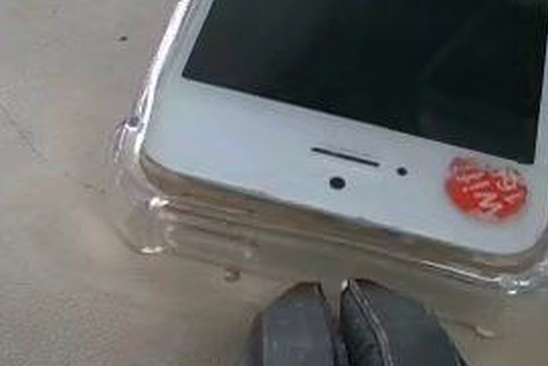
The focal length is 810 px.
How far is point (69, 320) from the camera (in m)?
0.106
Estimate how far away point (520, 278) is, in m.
0.105
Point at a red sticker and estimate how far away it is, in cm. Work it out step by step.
Location: (486, 191)
Opposite edges: (445, 181), (527, 203)
Span in pixels = sqrt((527 - 445)**2 + (203 - 181)**2) = 85 px
True span ~ 1.1 cm
Distance from the camera = focal length * true span / span in pixels = 810 * 1.1 / 85 = 10.5 cm
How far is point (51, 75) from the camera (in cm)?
12.5
